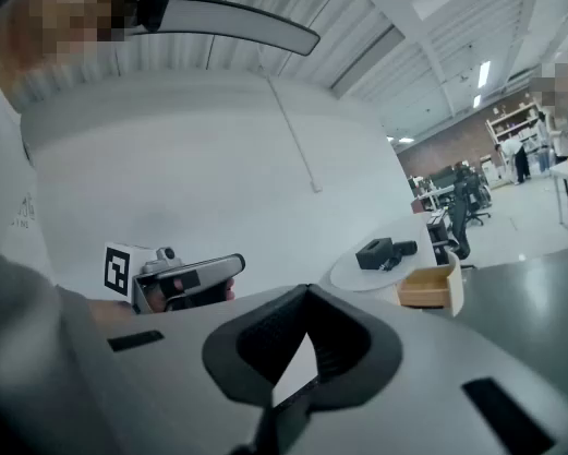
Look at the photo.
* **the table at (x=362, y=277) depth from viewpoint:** 750 mm
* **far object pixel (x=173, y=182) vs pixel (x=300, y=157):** pixel (x=300, y=157)
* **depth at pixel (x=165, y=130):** 808 mm
